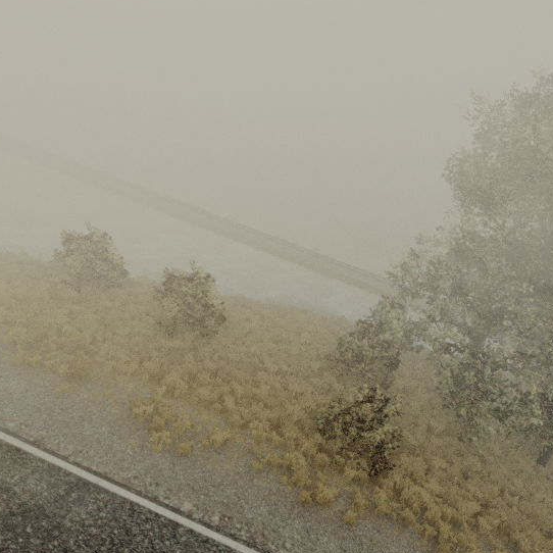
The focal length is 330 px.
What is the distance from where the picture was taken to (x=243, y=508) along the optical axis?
28.1ft

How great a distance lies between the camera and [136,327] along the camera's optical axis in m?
13.7

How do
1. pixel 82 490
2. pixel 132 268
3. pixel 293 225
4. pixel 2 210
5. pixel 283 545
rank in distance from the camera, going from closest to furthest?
pixel 82 490
pixel 283 545
pixel 132 268
pixel 2 210
pixel 293 225

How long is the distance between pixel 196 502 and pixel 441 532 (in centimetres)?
711

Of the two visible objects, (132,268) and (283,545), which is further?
(132,268)

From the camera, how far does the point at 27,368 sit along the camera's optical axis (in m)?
10.2

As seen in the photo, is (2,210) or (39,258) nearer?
(39,258)

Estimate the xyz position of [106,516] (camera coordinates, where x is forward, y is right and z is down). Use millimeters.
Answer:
(7102, -3802, 5372)

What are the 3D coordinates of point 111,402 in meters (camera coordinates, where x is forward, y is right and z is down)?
(10.17, -5.27, 4.03)

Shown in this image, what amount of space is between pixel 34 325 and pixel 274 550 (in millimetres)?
11067

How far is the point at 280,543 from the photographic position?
8074mm

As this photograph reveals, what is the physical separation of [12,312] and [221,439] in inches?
392

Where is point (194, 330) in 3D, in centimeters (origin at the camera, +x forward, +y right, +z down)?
(1590, -407, 265)

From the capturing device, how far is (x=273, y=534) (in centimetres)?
824

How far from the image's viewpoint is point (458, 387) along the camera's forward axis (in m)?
13.2

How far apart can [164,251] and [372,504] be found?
21.3 meters

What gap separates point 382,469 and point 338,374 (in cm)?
559

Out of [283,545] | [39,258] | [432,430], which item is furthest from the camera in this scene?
[39,258]

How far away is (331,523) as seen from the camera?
356 inches

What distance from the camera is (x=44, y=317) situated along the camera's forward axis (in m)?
12.3

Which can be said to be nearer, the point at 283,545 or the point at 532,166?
the point at 283,545
